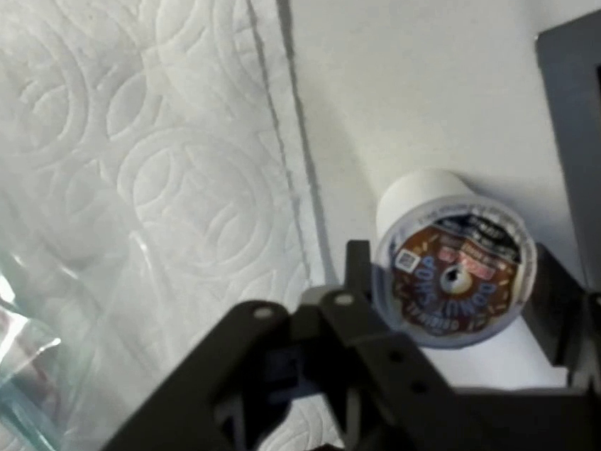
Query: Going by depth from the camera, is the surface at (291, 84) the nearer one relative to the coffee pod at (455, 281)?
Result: No
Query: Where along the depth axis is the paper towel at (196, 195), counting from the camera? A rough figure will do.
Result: Around 8 inches
